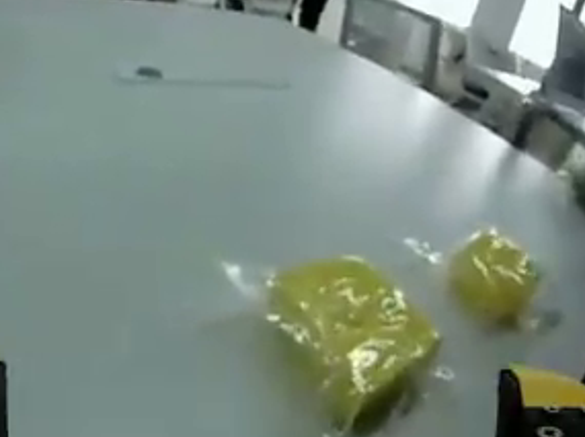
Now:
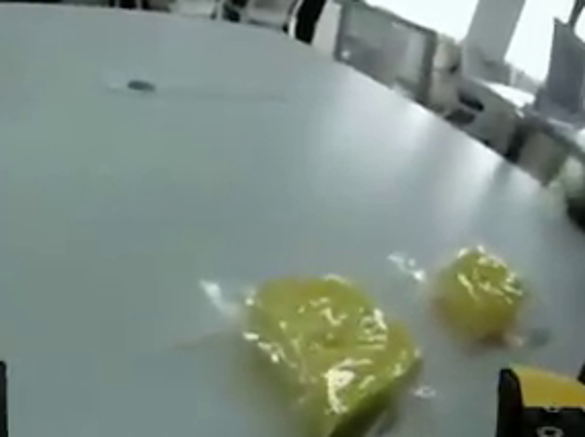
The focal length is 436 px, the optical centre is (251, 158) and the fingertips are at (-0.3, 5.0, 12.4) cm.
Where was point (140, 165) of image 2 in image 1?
[150, 152]
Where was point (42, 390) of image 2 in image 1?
[51, 377]
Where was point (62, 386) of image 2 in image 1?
[74, 373]
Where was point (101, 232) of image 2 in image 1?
[113, 219]
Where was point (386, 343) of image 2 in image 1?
[406, 324]
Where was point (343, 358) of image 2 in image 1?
[367, 337]
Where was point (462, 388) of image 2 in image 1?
[481, 369]
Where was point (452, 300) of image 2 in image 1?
[467, 282]
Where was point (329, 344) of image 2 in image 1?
[352, 324]
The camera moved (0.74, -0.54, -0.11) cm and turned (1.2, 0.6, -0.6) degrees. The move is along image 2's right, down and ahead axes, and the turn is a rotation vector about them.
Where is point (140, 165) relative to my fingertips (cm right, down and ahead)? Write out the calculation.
In image 1: (150, 152)
Lens distortion: small
With the camera's turn undone = (150, 152) rotated by (-1.2, -0.6, 0.6) degrees = (145, 160)
Shift in x = 145 - 140 = 5 px, too small to triangulate
Depth ≈ 37.2 cm
Right of the camera ≈ -9.7 cm
Down from the camera ≈ 0.6 cm
Offset = (right, down, depth) - fingertips = (-9.7, 0.6, 37.2) - (-0.3, 5.0, 12.4) = (-9.4, -4.4, 24.8) cm
Would closing now pinch that exact spot? no
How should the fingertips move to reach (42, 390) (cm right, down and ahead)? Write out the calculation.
In image 1: (51, 377)
Lens distortion: too large to triangulate
Depth ≈ 17.1 cm
Right of the camera ≈ -10.1 cm
Down from the camera ≈ 11.2 cm
Offset = (right, down, depth) - fingertips = (-10.1, 11.2, 17.1) - (-0.3, 5.0, 12.4) = (-9.8, 6.2, 4.7) cm
Would closing now pinch that exact spot? no
